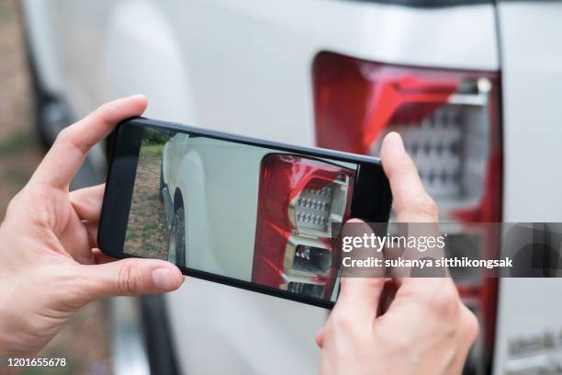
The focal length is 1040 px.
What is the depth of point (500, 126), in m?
0.567
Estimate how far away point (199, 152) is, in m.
0.553
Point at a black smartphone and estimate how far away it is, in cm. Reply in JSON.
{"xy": [236, 206], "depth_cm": 55.4}
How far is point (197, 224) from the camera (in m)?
0.556
